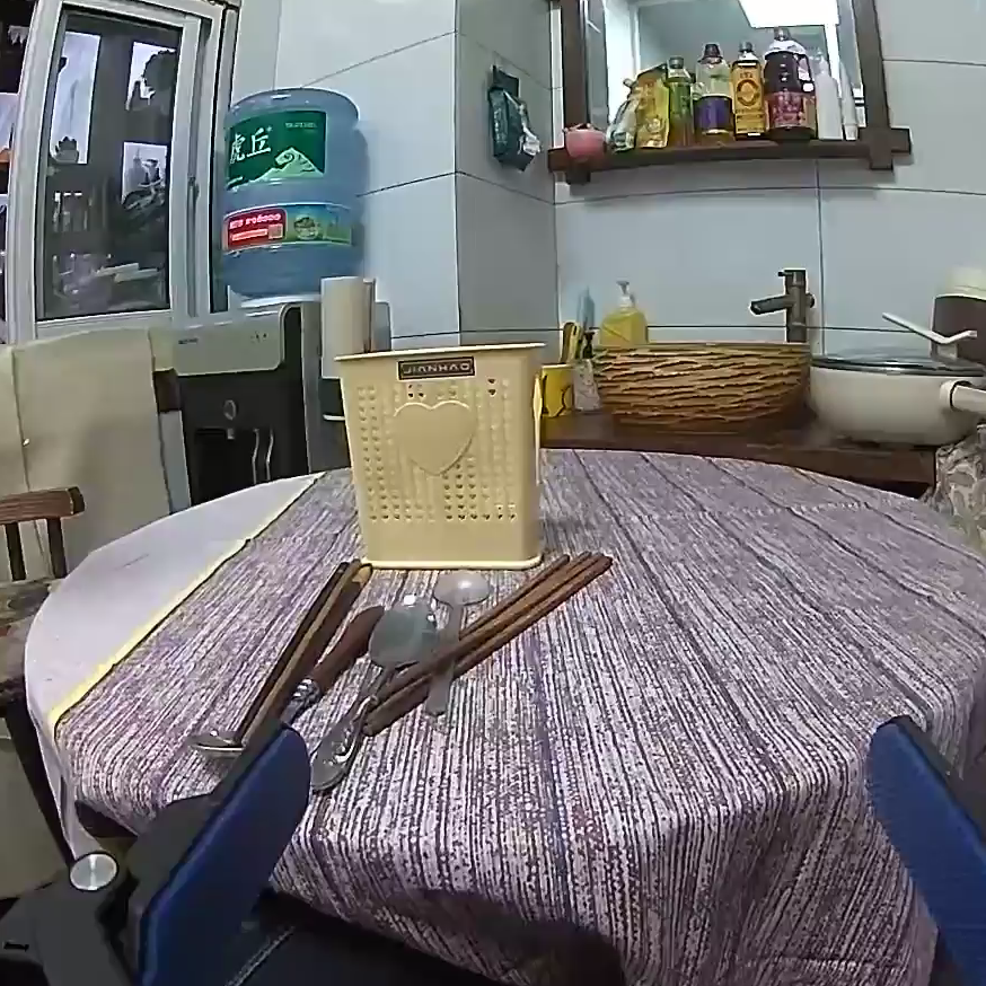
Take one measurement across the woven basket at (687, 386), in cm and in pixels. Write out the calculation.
Physical span: about 13.2 cm
Edge pixels: (701, 342), (701, 428)
Span in the image = 428 - 342 = 86 px
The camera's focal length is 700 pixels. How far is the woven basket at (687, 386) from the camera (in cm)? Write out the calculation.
Distance = focal length * physical span / span in the image = 700 * 13.2 / 86 = 107.4 cm
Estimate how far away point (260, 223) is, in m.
1.012
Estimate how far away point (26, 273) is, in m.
0.820
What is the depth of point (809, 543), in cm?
52.3
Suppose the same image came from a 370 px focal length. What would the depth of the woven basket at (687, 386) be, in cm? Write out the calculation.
Distance = focal length * physical span / span in the image = 370 * 13.2 / 86 = 56.8 cm
